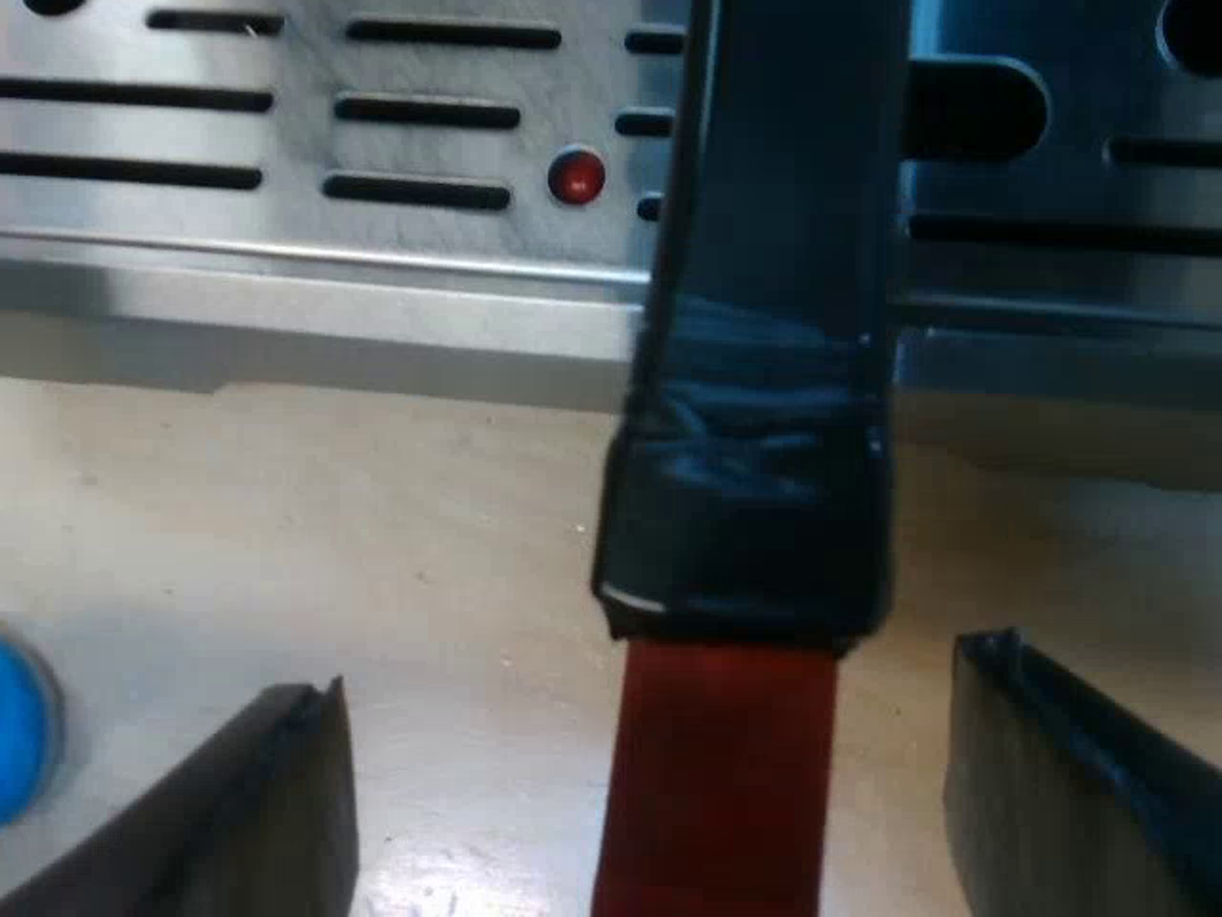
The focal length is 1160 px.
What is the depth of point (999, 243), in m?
0.211
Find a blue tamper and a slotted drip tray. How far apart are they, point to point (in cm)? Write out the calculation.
Blue tamper: pixel (16, 736), depth: about 26.7 cm
Slotted drip tray: pixel (478, 67), depth: about 22.6 cm
Difference across the image: about 17.6 cm
Depth difference = 26.7 - 22.6 = 4.1 cm
Straight-line distance = sqrt(difference across the image^2 + depth difference^2) = sqrt(17.6^2 + 4.1^2) = 18.1 cm
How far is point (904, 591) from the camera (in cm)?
26.1
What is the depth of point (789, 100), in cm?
11.1
